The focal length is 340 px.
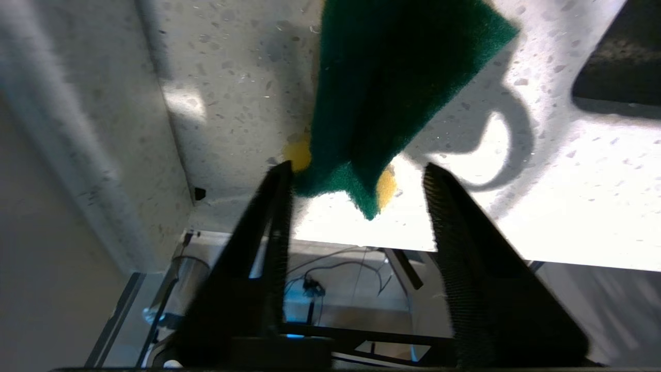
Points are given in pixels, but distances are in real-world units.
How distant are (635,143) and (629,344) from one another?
0.683m

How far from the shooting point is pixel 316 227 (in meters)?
0.190

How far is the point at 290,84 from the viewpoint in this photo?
0.425ft

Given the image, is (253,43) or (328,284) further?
(328,284)

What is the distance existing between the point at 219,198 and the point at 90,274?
6.5 centimetres

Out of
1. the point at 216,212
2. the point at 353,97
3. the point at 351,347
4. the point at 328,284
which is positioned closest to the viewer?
the point at 353,97

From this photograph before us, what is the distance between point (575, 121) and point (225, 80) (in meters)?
0.140

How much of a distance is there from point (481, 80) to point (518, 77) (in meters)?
0.013

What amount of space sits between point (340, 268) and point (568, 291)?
105.2cm

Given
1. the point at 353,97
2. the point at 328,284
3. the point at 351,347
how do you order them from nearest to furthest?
the point at 353,97 < the point at 351,347 < the point at 328,284

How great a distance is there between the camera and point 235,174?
165mm

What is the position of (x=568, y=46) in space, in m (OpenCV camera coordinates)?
(0.082, -0.050, 0.113)

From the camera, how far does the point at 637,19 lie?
107mm

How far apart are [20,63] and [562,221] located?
228 millimetres

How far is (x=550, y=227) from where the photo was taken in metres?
0.180

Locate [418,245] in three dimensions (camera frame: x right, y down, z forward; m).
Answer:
(0.052, 0.032, 0.198)

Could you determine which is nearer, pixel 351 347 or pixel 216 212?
pixel 216 212

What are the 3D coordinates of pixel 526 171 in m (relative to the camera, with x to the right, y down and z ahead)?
(0.090, -0.009, 0.153)

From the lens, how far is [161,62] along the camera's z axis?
0.126 metres

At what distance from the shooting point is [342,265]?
1.638 m

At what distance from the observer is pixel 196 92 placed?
0.134 meters

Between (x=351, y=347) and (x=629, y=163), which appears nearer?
(x=629, y=163)

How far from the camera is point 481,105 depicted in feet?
0.430
